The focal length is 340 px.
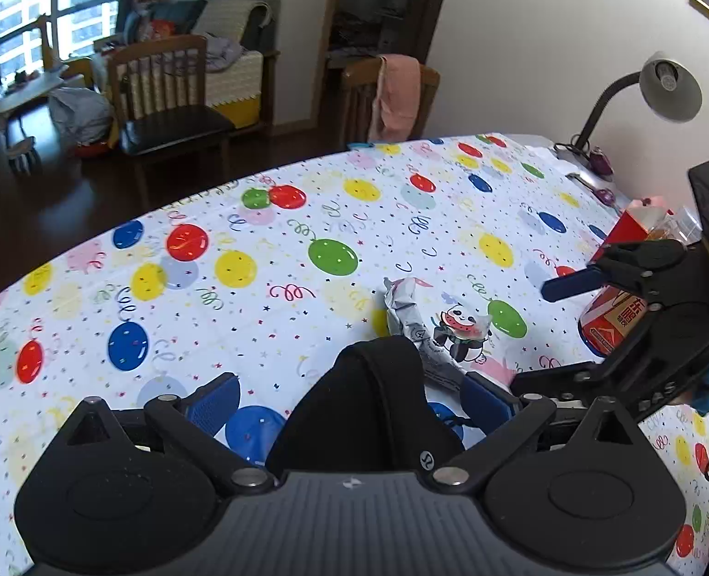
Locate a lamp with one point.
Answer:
[666,84]

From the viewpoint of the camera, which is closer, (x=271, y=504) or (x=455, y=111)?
(x=271, y=504)

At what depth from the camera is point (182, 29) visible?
1770mm

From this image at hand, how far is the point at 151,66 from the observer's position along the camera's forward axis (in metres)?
1.059

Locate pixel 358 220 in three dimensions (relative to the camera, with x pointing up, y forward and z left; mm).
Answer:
(75, 378, -5)

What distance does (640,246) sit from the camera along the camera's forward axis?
19.5cm

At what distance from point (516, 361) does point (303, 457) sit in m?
0.215

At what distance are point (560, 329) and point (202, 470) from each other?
370 mm

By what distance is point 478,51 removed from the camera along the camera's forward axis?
87.3 cm

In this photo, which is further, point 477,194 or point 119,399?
point 477,194

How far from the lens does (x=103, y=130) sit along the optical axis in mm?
1502

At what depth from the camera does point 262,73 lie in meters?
1.588

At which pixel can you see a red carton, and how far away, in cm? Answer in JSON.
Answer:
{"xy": [630, 226], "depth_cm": 33.9}

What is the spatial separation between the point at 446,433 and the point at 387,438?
6.1cm

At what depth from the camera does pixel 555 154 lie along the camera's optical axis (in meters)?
0.699

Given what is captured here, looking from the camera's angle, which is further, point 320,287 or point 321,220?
point 321,220

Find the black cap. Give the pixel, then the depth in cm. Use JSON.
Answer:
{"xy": [368, 410], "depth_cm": 18.4}

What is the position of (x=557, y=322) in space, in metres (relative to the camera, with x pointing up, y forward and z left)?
(-0.038, 0.332, -0.225)

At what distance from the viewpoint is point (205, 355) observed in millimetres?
242

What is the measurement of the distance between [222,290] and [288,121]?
2.006 m
